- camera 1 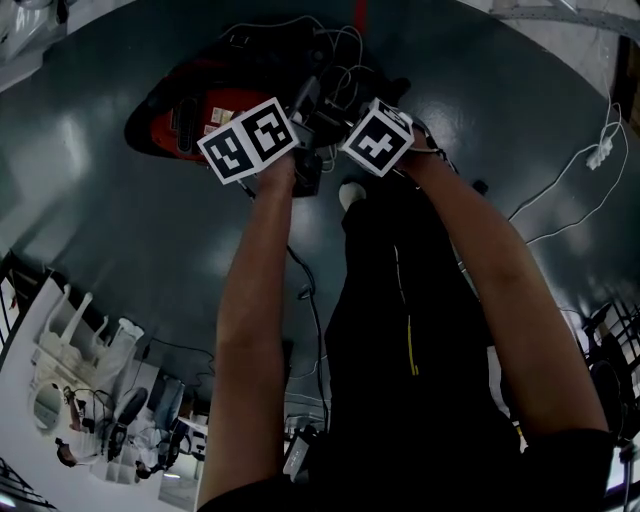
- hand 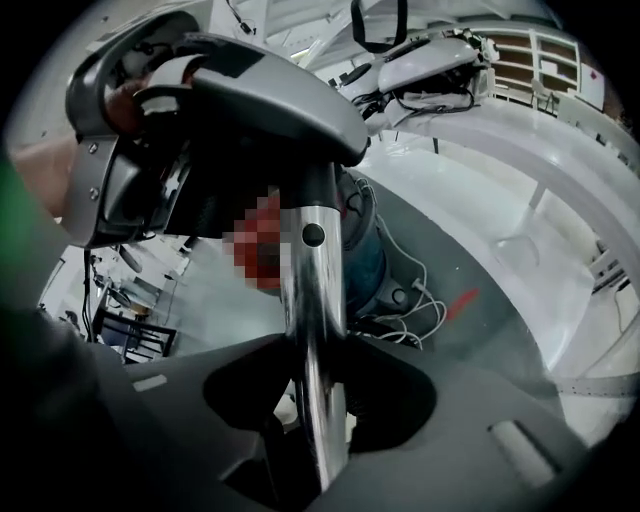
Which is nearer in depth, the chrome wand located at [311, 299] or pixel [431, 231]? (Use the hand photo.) the chrome wand located at [311, 299]
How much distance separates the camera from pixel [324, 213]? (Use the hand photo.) 3.1 inches
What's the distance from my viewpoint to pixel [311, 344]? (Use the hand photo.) 3.1 inches
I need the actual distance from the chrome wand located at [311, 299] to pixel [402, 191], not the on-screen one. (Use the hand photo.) 38.3 inches
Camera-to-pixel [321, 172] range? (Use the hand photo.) 3.2 inches
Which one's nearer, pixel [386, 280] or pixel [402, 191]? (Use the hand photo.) pixel [386, 280]
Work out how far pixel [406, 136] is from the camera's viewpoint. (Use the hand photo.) 45.5 inches
